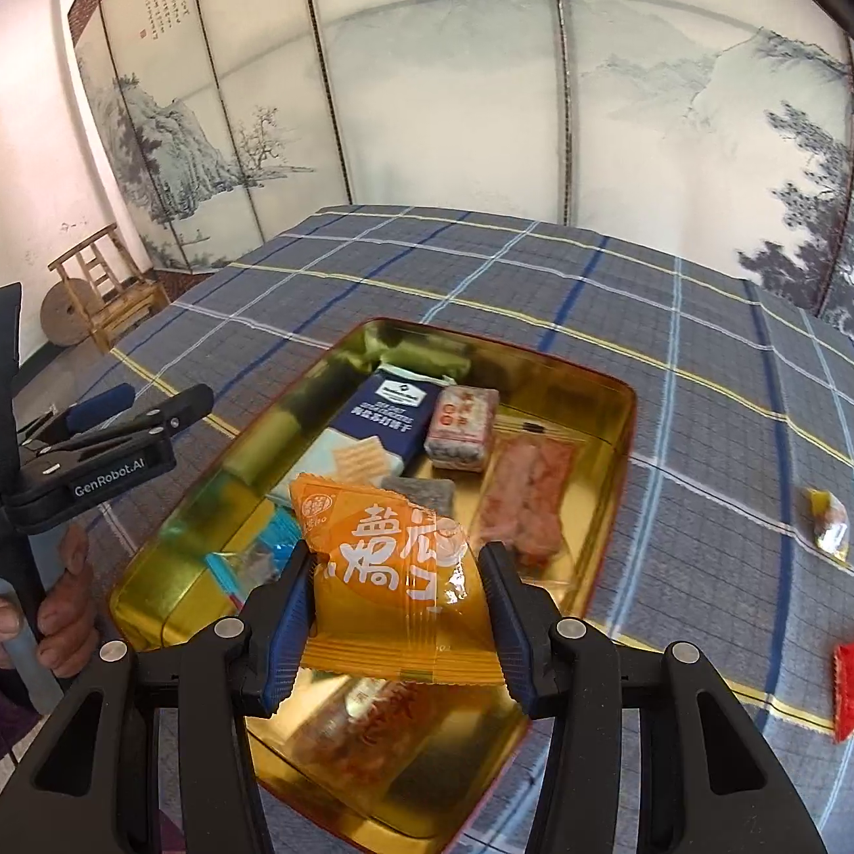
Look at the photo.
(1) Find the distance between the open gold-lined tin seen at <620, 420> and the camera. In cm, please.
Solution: It's 19.9 centimetres away.
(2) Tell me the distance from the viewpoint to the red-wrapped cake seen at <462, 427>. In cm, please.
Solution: 21.7 centimetres.
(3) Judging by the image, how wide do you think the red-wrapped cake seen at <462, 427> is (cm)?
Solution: 3.3 centimetres or so.
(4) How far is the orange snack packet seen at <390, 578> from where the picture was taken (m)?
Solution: Somewhere near 0.095 metres.
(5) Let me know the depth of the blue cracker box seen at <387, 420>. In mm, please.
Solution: That's 237 millimetres.
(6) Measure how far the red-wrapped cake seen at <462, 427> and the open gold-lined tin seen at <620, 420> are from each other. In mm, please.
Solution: It comes to 90 millimetres.
